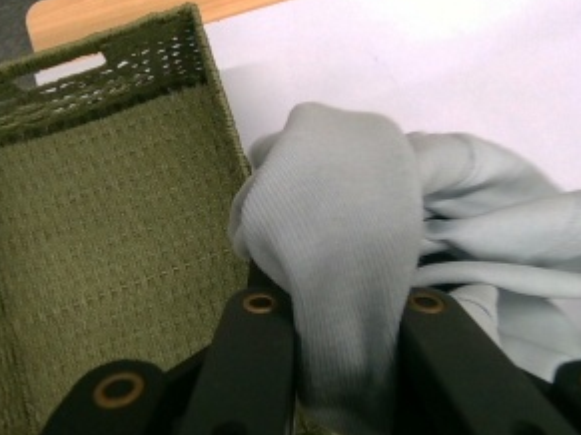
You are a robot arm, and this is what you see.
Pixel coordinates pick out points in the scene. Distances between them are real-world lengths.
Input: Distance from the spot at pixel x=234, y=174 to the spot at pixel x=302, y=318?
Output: 0.363m or so.
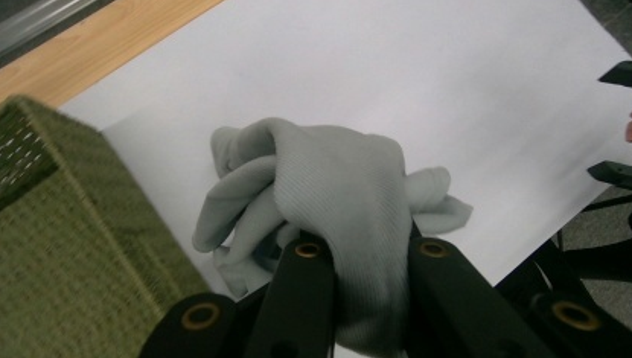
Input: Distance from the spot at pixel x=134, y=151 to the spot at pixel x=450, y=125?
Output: 0.394m or so.
